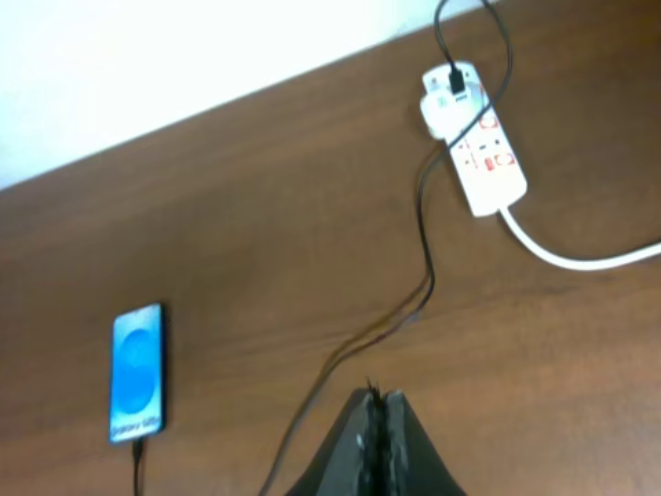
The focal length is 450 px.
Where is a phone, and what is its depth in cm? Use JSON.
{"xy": [139, 325], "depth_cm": 57.2}
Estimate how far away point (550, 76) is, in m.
0.562
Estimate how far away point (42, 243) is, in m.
0.700
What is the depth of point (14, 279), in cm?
68.5
